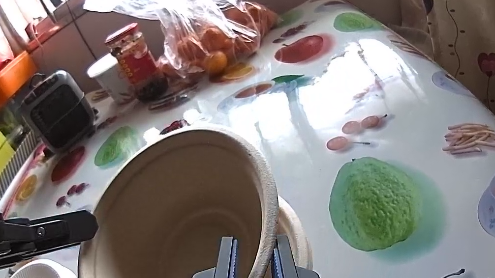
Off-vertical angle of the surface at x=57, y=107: 4 degrees
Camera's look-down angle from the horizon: 36 degrees
